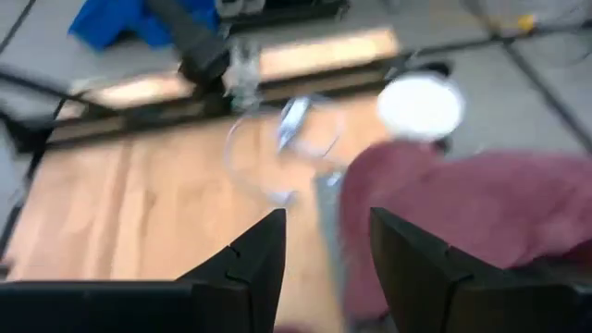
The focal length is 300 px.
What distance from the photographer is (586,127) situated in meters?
1.451

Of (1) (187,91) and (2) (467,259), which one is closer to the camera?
(2) (467,259)

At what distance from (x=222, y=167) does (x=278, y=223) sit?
0.455 m

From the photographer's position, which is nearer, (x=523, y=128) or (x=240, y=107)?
(x=240, y=107)

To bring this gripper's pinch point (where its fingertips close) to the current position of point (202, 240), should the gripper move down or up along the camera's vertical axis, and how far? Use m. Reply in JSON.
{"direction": "down", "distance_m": 0.092}

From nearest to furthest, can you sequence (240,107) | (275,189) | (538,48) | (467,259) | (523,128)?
(467,259), (275,189), (240,107), (523,128), (538,48)

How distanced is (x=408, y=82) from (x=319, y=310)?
1.013 ft

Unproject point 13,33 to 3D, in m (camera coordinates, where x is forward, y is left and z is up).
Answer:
(2.363, 2.273, 1.077)

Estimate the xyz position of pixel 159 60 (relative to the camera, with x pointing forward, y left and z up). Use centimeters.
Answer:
(201.5, 93.9, 73.4)

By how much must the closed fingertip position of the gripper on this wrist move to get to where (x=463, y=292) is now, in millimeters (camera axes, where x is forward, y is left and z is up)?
(-55, -20, -4)

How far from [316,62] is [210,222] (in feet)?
1.264

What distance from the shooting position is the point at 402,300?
78 mm

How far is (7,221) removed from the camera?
509mm

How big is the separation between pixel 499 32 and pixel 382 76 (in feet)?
6.120

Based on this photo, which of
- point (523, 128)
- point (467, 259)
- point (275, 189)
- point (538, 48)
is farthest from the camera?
point (538, 48)

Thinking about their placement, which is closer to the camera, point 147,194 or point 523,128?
point 147,194

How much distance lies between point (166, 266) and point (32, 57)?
2628 mm

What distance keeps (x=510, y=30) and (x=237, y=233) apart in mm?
2271

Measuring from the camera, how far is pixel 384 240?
8.9 centimetres

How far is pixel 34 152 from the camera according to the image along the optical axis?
1.899 ft

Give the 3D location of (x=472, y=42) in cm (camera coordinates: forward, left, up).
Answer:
(186.1, -110.5, 79.8)

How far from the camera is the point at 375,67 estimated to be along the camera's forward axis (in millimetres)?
589

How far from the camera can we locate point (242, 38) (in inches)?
82.50

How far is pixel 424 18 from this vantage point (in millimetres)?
2046

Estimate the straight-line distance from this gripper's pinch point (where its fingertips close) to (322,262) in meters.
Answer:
0.335

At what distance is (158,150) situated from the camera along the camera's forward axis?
562mm

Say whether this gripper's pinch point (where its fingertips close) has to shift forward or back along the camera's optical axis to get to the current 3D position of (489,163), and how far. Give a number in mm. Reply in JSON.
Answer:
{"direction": "forward", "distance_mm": 76}
